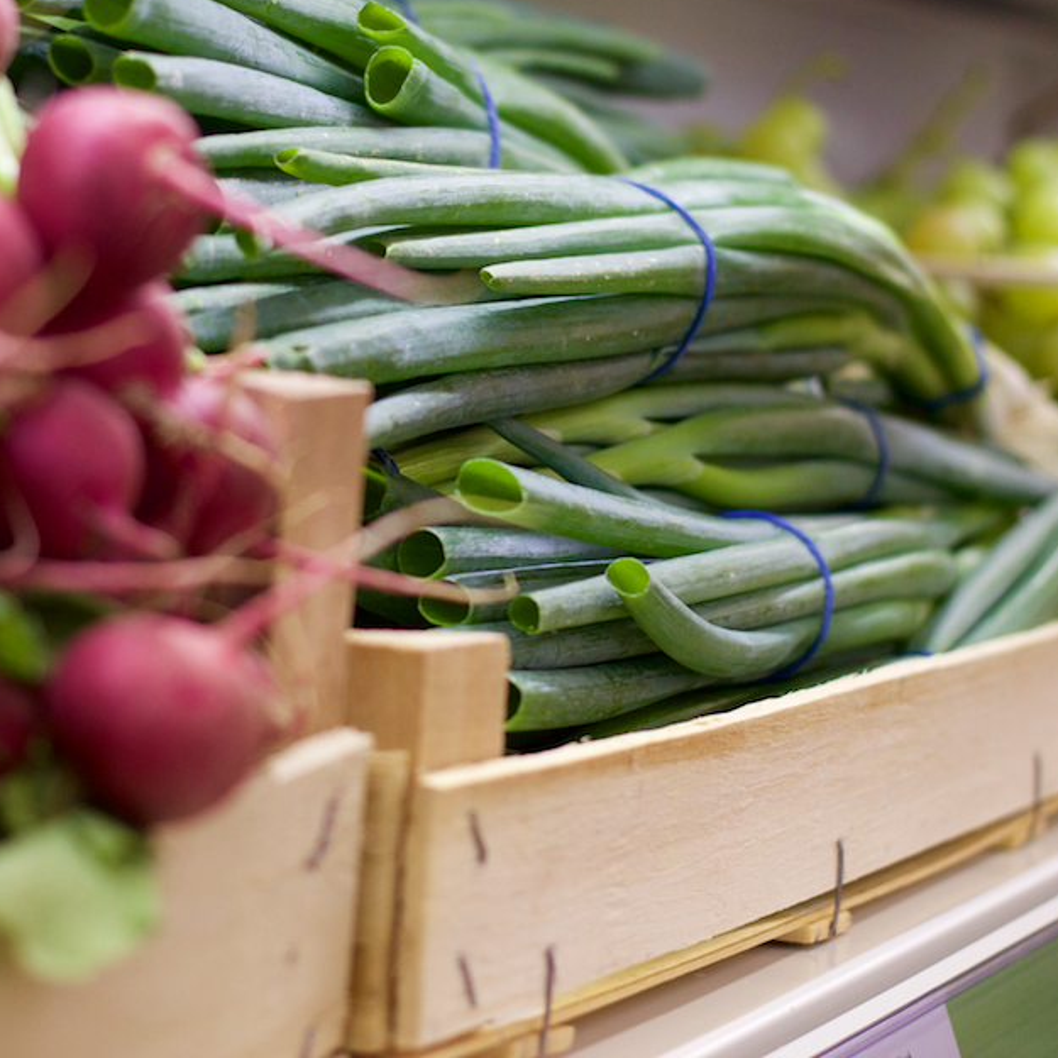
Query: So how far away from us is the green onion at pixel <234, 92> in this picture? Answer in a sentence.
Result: The distance between the lens and the green onion at pixel <234, 92> is 0.515m.
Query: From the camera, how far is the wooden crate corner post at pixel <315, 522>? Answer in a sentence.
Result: The depth of the wooden crate corner post at pixel <315, 522> is 0.398m.
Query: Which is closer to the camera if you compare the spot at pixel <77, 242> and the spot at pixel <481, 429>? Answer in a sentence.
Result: Comparing the spot at pixel <77, 242> and the spot at pixel <481, 429>, the smaller distance from the camera belongs to the spot at pixel <77, 242>.
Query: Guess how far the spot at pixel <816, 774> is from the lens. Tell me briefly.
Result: The depth of the spot at pixel <816, 774> is 0.508m.
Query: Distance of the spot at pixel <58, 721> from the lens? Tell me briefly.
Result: The spot at pixel <58, 721> is at a depth of 0.345m.
